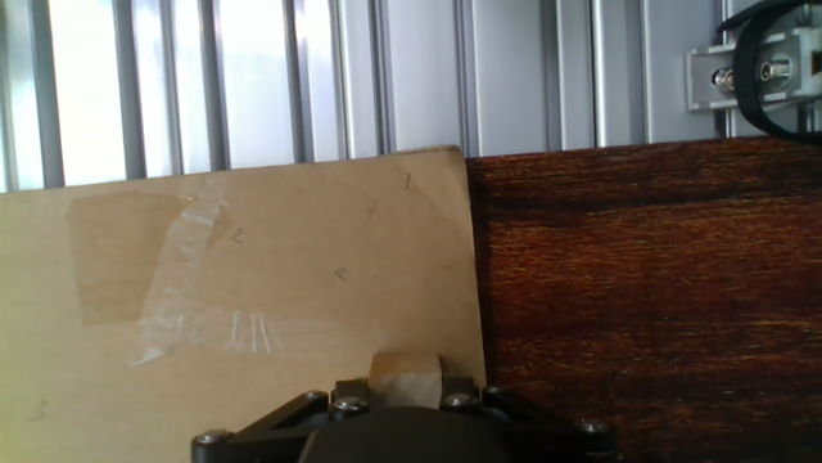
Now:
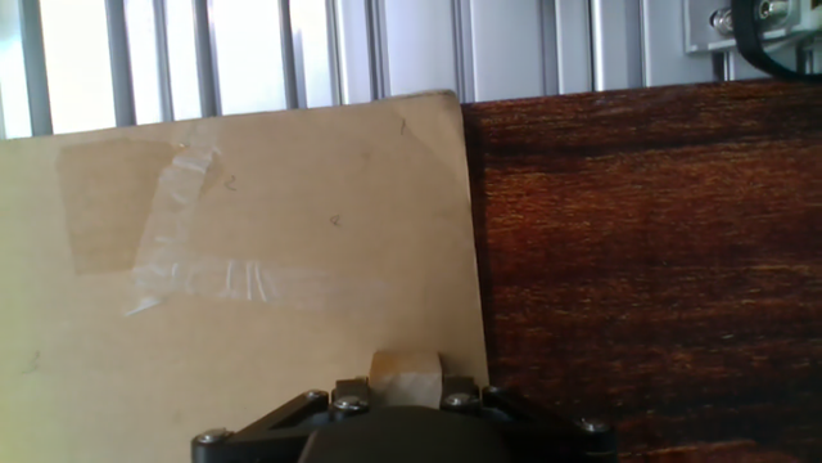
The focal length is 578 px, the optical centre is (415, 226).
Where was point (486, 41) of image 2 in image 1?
[490, 98]
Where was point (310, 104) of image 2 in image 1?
[317, 159]
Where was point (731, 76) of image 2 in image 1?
[733, 133]
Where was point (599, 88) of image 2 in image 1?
[601, 144]
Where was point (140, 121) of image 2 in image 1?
[150, 174]
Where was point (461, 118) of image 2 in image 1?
[466, 173]
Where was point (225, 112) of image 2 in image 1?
[234, 166]
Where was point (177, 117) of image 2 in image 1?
[187, 171]
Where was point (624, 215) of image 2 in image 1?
[626, 270]
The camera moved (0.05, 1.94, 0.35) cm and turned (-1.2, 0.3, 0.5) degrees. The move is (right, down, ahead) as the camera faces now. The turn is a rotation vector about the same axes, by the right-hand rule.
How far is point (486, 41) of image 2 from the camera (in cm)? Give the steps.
Match in image 1: (490, 98)
Lens distortion: small
Corrected for the turn = (490, 98) rotated by (1.2, -0.3, -0.5) degrees = (486, 85)
Shift in y = 85 − 41 = 44 px
Pixels from centre = 85 − 226 = -141 px
Depth = (focal length × move down − pixels from centre × move ahead) ÷ shift = (578 × 1.94 − (-141) × 0.35) ÷ 44 = (1121.32 − (-49.35)) ÷ 44 = 1170.67 ÷ 44 = 26.6 cm
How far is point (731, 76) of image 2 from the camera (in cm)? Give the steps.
Match in image 1: (733, 133)
Lens distortion: small
Corrected for the turn = (733, 133) rotated by (1.2, -0.3, -0.5) degrees = (729, 118)
Shift in y = 118 − 76 = 42 px
Pixels from centre = 118 − 226 = -108 px
Depth = (focal length × move down − pixels from centre × move ahead) ÷ shift = (578 × 1.94 − (-108) × 0.35) ÷ 42 = (1121.32 − (-37.8)) ÷ 42 = 1159.12 ÷ 42 = 27.6 cm
